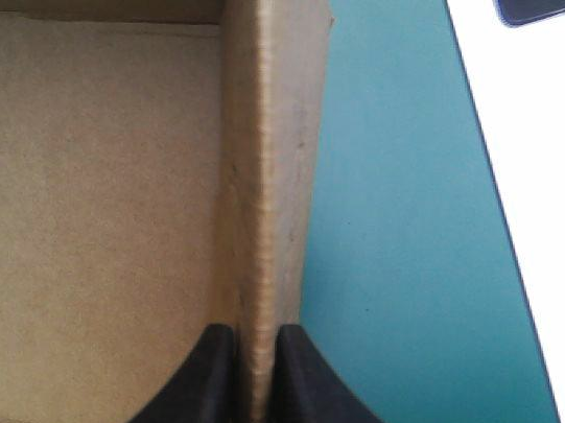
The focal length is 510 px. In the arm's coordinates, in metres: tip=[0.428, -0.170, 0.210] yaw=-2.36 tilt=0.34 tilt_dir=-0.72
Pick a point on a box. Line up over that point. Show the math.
Box: pixel (116, 150)
Going straight down, the gripper lands at: (254, 362)
Gap right in the picture ~ -0.051 m
Gap up in the picture ~ 0.056 m
Picture right, in the arm's axes = (cos(yaw), sin(yaw)) = (cos(-2.36), sin(-2.36)) = (-0.710, -0.704)
Picture up, in the arm's axes = (-sin(yaw), cos(yaw)) = (0.704, -0.710)
Move = gap right * picture right + gap up * picture up = -0.051 * (-0.710, -0.704) + 0.056 * (0.704, -0.710) = (0.076, -0.004) m
Target = tip + move = (0.428, -0.170) + (0.076, -0.004) = (0.504, -0.174) m
Length of the move = sqrt(0.076**2 + (-0.004)**2) = 0.076 m
Lined up already (within 0.02 m)? 0.076 >= 0.02, so no
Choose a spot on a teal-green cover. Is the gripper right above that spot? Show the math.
Teal-green cover: pixel (415, 310)
Going straight down, the gripper lands at: (254, 362)
Gap right in the picture ~ 0.080 m
Gap up in the picture ~ -0.012 m, after correcting for the viewing angle (in raw pixels, the point is above the landing spot)
Picture right, in the arm's axes = (cos(yaw), sin(yaw)) = (cos(-2.36), sin(-2.36)) = (-0.710, -0.704)
Picture up, in the arm's axes = (-sin(yaw), cos(yaw)) = (0.704, -0.710)
Move = gap right * picture right + gap up * picture up = 0.080 * (-0.710, -0.704) + (-0.012) * (0.704, -0.710) = (-0.065, -0.048) m
Target = tip + move = (0.428, -0.170) + (-0.065, -0.048) = (0.363, -0.218) m
Length of the move = sqrt((-0.065)**2 + (-0.048)**2) = 0.081 m
Lined up (within 0.02 m)? 0.081 >= 0.02, so no
